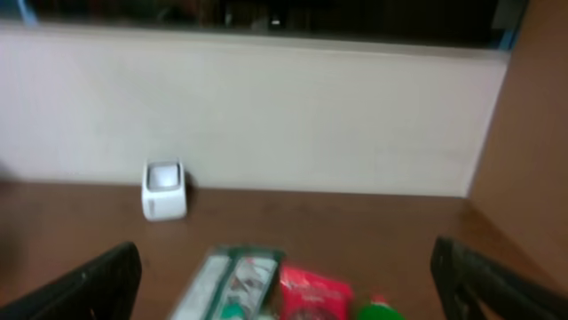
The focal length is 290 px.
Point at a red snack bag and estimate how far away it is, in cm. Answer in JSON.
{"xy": [316, 296], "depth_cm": 42.2}
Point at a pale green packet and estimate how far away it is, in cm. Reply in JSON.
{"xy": [225, 294], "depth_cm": 42.3}
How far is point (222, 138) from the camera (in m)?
0.703
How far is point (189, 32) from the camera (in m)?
0.604
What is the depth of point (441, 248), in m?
0.090
